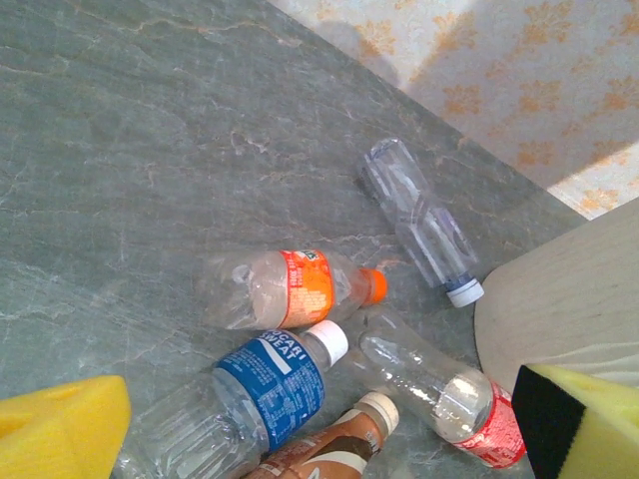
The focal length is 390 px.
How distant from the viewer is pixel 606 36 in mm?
427

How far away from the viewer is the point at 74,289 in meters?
0.256

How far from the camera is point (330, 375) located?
316 millimetres

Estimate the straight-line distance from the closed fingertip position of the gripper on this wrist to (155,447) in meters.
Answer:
0.170

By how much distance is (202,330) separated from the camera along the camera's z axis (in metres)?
0.284

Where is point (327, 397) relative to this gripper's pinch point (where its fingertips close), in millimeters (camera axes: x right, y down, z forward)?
(9, 89, 214)

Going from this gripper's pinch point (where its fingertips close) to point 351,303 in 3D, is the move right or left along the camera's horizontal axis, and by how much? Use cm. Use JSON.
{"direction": "right", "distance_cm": 2.8}

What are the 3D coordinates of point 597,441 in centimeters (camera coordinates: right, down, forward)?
(4.7, 3.3, 6.5)

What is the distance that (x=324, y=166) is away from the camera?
1.341 ft

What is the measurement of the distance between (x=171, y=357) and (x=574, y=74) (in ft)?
1.755

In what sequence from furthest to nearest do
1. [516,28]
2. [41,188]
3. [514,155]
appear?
1. [514,155]
2. [516,28]
3. [41,188]

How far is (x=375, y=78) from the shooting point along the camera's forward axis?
0.519 metres

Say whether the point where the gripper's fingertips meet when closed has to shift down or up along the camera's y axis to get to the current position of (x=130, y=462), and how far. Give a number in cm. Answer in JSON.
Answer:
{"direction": "down", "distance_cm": 8.8}

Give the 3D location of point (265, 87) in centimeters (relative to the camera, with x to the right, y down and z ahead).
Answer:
(-5.2, -16.2, 41.5)

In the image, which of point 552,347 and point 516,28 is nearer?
point 552,347

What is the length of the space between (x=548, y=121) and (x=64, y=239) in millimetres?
572

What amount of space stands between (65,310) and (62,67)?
20.2 centimetres

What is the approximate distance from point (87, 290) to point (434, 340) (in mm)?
303

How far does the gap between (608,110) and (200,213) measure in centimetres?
51.6

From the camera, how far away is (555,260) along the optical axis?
1.205 feet

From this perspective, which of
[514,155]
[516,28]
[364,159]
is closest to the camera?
[364,159]

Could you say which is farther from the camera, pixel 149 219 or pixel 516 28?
pixel 516 28

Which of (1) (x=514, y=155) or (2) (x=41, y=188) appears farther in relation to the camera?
(1) (x=514, y=155)

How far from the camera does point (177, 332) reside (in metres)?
0.276

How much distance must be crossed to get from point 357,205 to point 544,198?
369 millimetres

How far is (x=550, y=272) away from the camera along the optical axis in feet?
1.192

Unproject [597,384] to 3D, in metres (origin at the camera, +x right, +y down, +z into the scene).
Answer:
(0.056, 0.028, 0.077)
